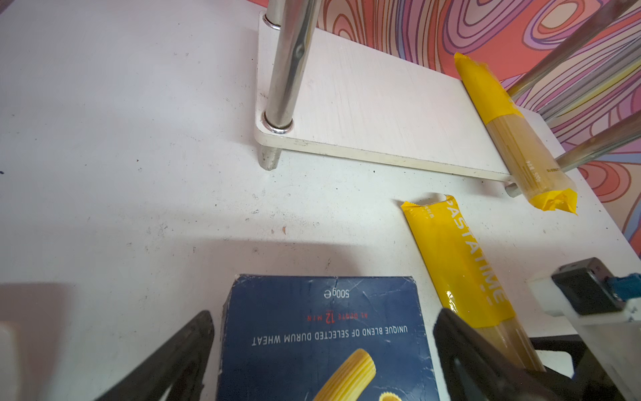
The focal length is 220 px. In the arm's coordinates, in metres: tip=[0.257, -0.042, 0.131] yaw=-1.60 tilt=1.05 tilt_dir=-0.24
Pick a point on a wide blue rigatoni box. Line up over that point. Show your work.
Wide blue rigatoni box: pixel (322, 347)
Going straight down, the gripper lands at: (290, 331)
Offset right in the image ≈ 0.021 m
Offset up in the image ≈ -0.007 m
Image right, in the arm's axes = (cos(yaw), sin(yaw)) = (cos(-1.60), sin(-1.60)) = (-0.029, -1.000)
Image up, in the arm's axes = (-sin(yaw), cos(yaw)) = (1.000, -0.029)
Move = offset right × image right + offset up × image up = 0.021 × (-0.029, -1.000) + (-0.007) × (1.000, -0.029) = (-0.008, -0.021) m
Target = tip + move = (0.257, -0.042) + (-0.008, -0.021) = (0.249, -0.063) m
Distance to move = √((-0.008)² + (-0.021)²) = 0.022 m
Lined up before the move (within 0.02 m)? 0.022 ≥ 0.02, so no
